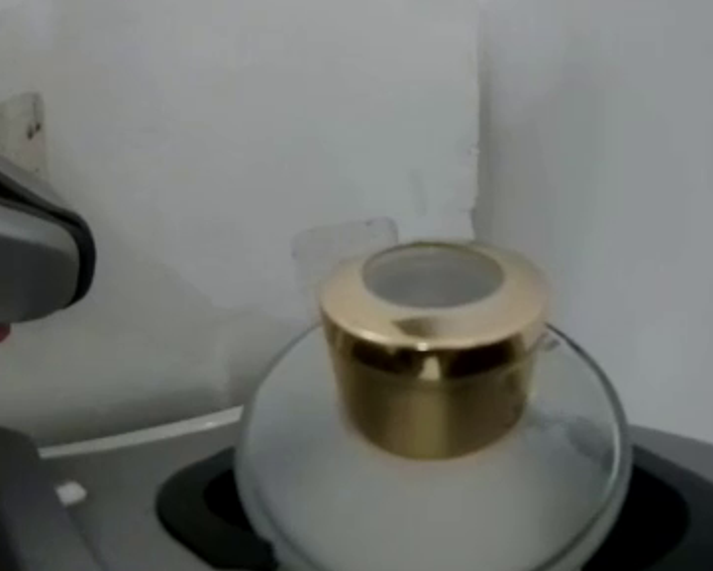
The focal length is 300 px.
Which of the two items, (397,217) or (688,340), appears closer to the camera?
(688,340)

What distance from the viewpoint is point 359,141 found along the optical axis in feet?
0.479

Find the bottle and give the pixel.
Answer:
(430, 455)

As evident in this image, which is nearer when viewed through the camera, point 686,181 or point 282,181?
point 686,181

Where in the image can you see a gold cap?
(430, 349)

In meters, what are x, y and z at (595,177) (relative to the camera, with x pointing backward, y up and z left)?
(-0.106, 0.052, -0.111)

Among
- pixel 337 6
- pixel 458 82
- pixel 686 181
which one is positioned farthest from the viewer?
pixel 458 82

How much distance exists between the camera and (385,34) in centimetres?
12.8

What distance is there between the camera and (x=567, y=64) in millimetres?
102

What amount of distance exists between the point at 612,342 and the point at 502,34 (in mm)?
194

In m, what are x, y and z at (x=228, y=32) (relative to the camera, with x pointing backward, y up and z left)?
(-0.113, 0.113, 0.065)

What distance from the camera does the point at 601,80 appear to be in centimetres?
8.8

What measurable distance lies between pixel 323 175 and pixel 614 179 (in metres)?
0.142

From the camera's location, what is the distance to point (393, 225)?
0.547 ft

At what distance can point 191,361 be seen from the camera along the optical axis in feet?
0.529

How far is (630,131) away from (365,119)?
5.03 inches

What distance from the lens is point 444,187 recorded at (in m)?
0.166

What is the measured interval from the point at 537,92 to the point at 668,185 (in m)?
0.089

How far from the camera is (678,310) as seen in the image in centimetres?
7.9
